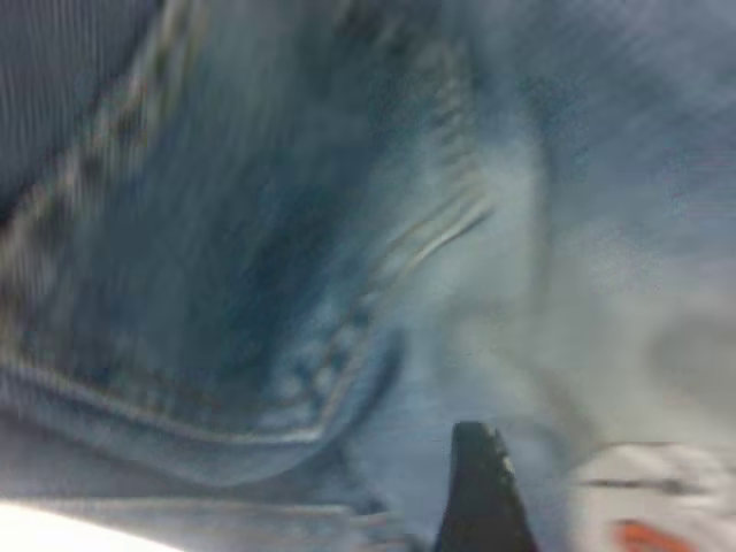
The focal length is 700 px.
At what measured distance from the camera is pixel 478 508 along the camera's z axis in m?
0.094

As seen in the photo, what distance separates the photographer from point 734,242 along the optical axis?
6.46 inches

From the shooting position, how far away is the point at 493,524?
0.090m

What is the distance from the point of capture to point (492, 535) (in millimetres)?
87
